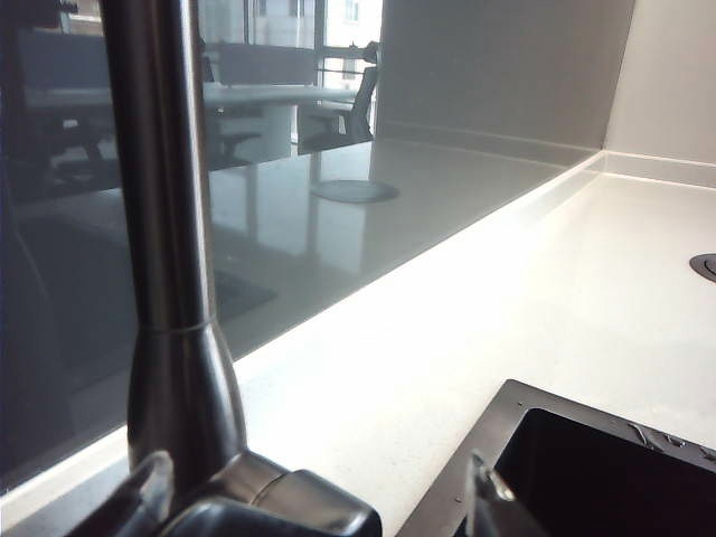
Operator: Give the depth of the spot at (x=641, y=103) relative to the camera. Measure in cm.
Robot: I'd say 106.8 cm.
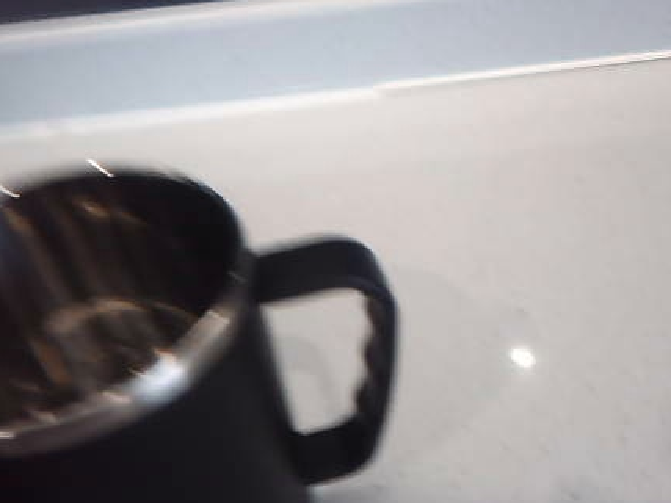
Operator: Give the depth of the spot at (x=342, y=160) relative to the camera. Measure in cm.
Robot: I'd say 38.3 cm.
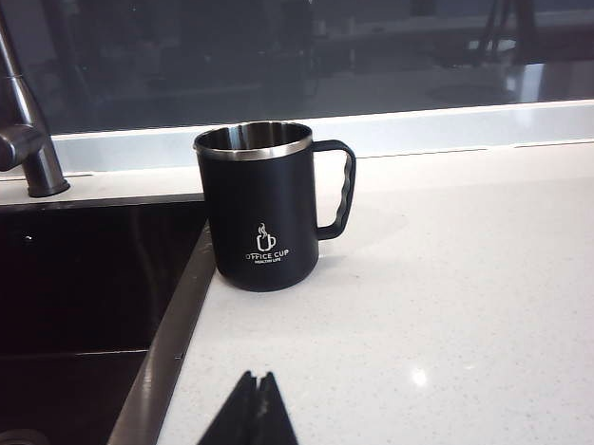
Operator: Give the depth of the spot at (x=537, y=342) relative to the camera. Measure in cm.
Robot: I'd say 25.7 cm.
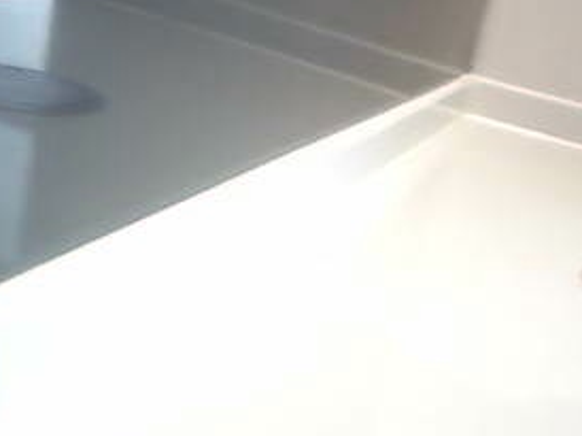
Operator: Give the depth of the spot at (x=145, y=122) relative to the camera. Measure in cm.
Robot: I'd say 49.4 cm.
